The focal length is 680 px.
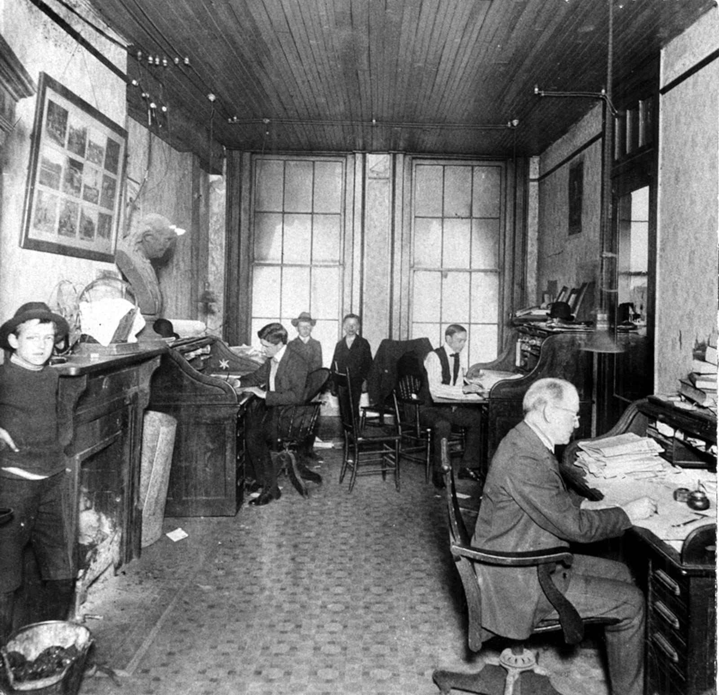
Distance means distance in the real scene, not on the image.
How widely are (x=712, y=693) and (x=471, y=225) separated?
7437 millimetres

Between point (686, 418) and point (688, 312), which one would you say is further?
point (688, 312)

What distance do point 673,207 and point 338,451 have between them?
4.30m

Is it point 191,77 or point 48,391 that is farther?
point 191,77

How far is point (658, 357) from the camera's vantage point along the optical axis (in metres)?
5.13

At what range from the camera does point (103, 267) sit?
16.1 ft

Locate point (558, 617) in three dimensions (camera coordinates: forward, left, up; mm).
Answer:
(2646, -772, -1043)

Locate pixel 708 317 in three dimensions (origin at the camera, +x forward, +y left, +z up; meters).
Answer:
(4.33, -2.21, 0.19)

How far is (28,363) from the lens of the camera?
2891 mm

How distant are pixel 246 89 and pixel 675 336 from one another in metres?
4.33

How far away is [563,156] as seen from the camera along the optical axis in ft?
25.8

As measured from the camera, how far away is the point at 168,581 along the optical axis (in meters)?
4.08

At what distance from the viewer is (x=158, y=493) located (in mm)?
4691

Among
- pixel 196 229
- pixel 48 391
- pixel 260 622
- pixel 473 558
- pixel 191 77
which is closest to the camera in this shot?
pixel 473 558

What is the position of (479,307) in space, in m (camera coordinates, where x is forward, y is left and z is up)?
(9.20, -1.61, 0.54)

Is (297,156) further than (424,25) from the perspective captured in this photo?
Yes

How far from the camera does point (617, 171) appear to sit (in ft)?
19.8

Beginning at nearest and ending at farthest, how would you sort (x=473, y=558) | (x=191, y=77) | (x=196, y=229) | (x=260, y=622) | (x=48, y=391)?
(x=473, y=558) → (x=48, y=391) → (x=260, y=622) → (x=191, y=77) → (x=196, y=229)

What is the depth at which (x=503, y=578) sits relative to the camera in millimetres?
2627

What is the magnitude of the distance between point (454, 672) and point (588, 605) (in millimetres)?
720

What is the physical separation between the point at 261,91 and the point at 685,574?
561 centimetres

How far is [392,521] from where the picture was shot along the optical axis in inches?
206

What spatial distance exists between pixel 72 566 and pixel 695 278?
411cm
